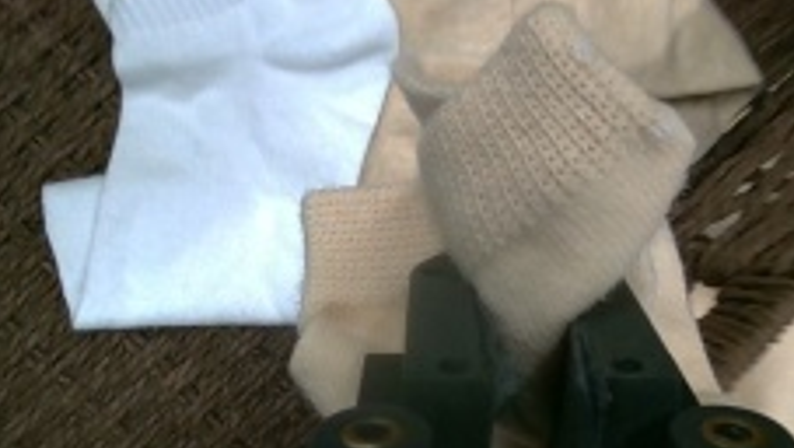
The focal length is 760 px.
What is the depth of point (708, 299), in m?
0.21
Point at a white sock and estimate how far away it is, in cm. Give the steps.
Location: (250, 15)
Edge pixels: (116, 71), (365, 139)
Span in the image = √((365 - 116)² + (139 - 71)²) = 258 px
Actual span ≈ 7.8 cm
Depth = focal length × actual span / span in the image = 760 × 7.8 / 258 = 23.0 cm
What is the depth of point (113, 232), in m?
0.23
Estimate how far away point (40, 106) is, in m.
0.24
